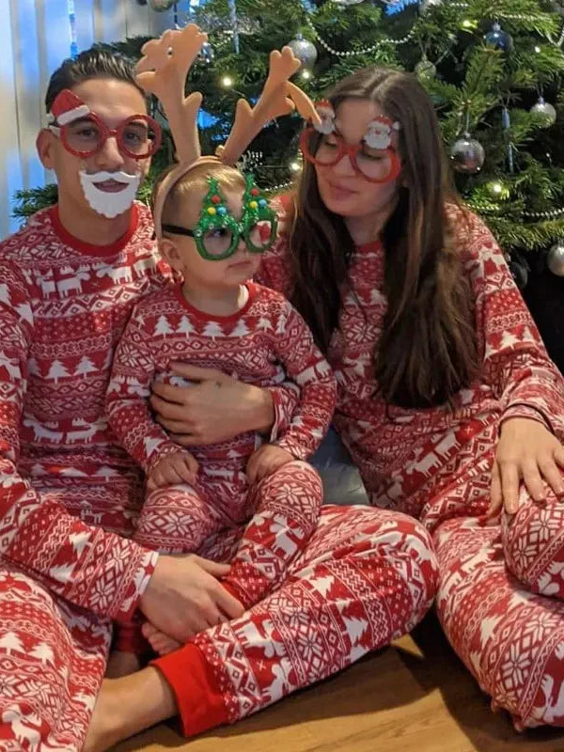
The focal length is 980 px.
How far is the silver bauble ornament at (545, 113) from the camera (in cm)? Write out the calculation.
Endpoints: (533, 104), (555, 122)
Real size ~ 6.1 cm
Size in the image = sqrt((555 - 533)**2 + (122 - 104)**2) = 28 px
Depth = focal length * real size / size in the image = 980 * 6.1 / 28 = 213.5 cm
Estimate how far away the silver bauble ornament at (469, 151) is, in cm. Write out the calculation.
Endpoints: (467, 133), (467, 173)
Real size ~ 8.3 cm
Size in the image = 173 - 133 = 40 px
Depth = focal length * real size / size in the image = 980 * 8.3 / 40 = 203.4 cm
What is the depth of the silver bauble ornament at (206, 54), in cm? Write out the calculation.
Endpoints: (206, 41), (206, 64)
Real size ~ 5.3 cm
Size in the image = 64 - 41 = 23 px
Depth = focal length * real size / size in the image = 980 * 5.3 / 23 = 225.8 cm
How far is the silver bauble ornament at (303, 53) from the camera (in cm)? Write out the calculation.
Endpoints: (294, 37), (313, 65)
Real size ~ 7.2 cm
Size in the image = sqrt((313 - 294)**2 + (65 - 37)**2) = 34 px
Depth = focal length * real size / size in the image = 980 * 7.2 / 34 = 207.5 cm
